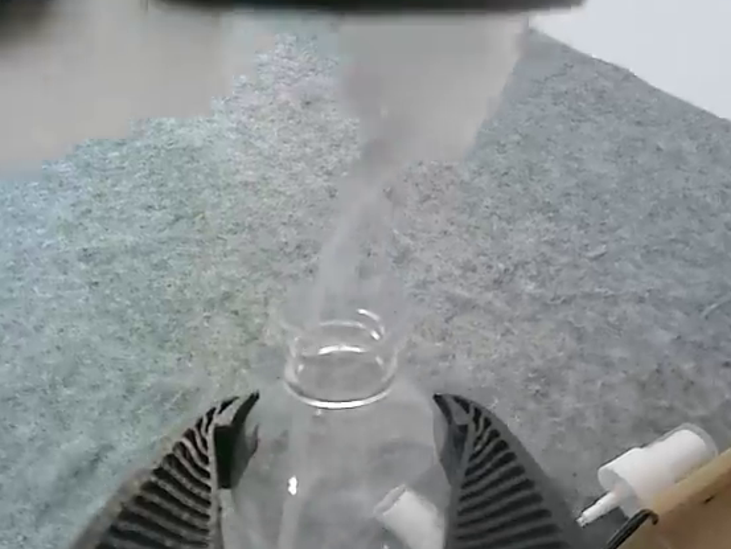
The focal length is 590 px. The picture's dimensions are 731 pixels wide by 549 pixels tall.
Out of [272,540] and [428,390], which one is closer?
[272,540]

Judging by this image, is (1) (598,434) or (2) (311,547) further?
(1) (598,434)

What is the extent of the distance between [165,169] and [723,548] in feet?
1.133

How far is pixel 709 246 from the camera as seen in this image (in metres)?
0.338

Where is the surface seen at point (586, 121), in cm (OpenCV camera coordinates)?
(15.6, -10.8, 42.3)

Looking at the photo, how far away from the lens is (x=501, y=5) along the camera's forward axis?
9.4 cm

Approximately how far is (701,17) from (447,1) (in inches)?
16.35

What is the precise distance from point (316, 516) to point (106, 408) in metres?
0.104

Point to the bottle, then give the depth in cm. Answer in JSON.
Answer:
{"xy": [343, 365], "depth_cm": 27.4}

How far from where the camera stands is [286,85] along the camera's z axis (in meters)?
0.447

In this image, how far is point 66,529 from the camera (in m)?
0.224

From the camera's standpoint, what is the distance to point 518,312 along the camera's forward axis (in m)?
0.300

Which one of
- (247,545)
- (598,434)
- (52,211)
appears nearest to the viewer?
(247,545)

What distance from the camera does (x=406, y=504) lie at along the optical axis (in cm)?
22.0

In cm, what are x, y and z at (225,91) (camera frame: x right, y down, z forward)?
(-10.2, -13.3, 44.0)

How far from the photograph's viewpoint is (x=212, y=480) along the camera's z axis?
9.2 cm

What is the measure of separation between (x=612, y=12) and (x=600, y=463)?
36.6 cm

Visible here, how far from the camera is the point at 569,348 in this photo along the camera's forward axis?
28.5 cm
